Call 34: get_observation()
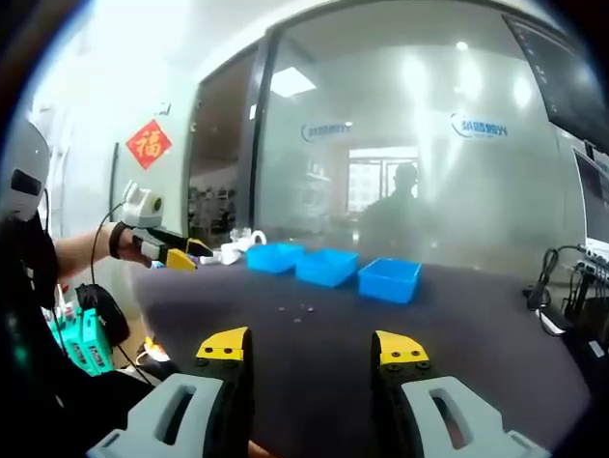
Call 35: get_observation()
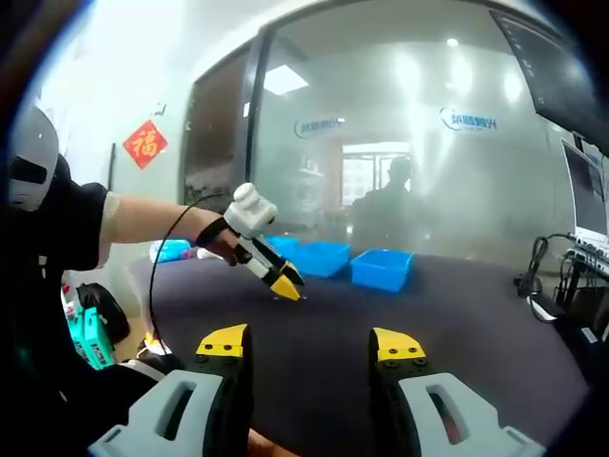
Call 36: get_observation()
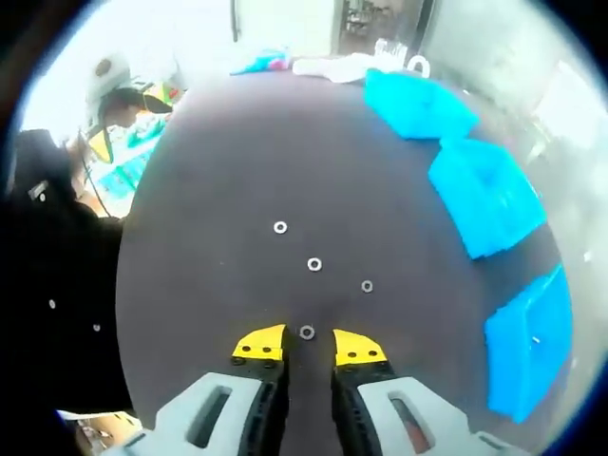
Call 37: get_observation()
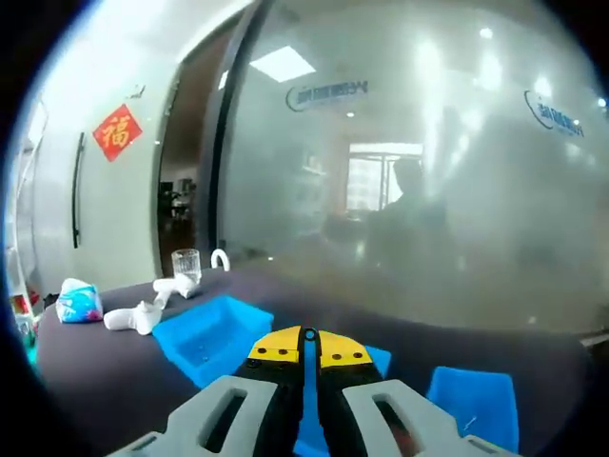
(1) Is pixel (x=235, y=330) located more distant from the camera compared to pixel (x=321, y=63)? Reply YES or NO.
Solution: NO
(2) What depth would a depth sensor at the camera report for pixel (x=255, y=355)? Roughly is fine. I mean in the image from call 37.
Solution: 72mm
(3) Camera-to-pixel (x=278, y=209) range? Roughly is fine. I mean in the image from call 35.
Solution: 968mm
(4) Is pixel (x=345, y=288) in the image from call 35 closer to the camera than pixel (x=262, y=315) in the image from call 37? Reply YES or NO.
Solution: NO
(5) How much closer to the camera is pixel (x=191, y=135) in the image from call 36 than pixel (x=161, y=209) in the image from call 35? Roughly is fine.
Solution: 48mm
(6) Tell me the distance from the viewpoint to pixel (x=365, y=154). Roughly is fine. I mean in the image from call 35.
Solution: 722mm
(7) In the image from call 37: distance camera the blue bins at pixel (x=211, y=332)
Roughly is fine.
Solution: 283mm
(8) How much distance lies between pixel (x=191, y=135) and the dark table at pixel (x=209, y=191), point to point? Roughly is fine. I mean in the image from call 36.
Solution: 122mm
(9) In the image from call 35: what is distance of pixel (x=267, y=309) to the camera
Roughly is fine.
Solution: 313mm
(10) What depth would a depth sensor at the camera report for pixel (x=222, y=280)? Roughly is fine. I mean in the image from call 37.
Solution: 521mm
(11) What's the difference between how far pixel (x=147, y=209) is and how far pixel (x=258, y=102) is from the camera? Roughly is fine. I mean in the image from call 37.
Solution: 557mm
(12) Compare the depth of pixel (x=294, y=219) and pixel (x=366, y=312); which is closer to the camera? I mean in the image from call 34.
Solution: Pixel (x=366, y=312)
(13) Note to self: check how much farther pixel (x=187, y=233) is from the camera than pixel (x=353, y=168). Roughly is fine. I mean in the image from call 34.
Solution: 849mm
